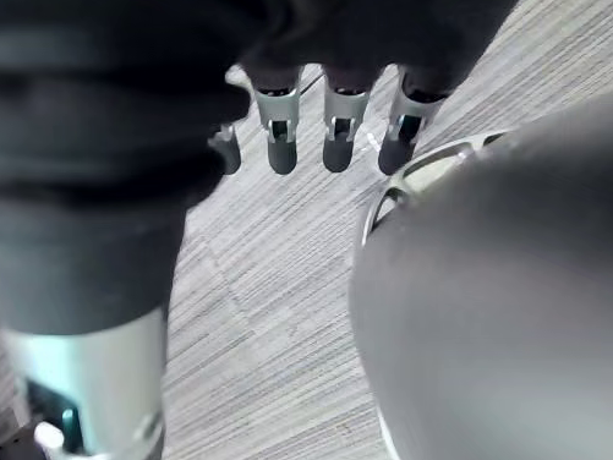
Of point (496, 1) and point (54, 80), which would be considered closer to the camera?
point (54, 80)

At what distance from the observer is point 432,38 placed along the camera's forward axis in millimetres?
85

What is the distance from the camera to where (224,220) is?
0.75 meters

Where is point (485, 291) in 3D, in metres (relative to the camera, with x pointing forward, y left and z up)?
(0.117, -0.054, -0.019)

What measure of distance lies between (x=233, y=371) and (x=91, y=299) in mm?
759

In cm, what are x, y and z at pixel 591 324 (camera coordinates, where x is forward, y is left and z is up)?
(9.3, -6.8, -2.3)

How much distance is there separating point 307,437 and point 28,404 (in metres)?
0.72

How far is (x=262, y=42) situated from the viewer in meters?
0.07

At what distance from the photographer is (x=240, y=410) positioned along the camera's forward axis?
0.75 meters

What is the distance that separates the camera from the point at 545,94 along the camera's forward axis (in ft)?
1.76

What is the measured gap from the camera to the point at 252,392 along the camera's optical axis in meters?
0.73

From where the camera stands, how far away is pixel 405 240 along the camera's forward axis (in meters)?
0.20

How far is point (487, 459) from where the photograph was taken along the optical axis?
0.347ft

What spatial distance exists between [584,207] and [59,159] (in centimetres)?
12.8

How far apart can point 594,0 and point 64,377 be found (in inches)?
27.16

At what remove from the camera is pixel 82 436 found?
0.07m

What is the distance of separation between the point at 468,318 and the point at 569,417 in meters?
0.03

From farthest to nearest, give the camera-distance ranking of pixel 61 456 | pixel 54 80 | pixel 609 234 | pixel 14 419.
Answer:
pixel 14 419, pixel 609 234, pixel 61 456, pixel 54 80

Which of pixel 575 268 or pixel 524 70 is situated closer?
pixel 575 268

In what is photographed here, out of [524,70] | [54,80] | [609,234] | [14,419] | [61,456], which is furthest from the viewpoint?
[14,419]

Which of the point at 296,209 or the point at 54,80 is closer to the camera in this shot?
the point at 54,80

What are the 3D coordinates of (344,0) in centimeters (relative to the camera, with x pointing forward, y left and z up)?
(6.9, -0.7, 4.1)

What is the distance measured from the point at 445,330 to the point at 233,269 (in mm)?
652
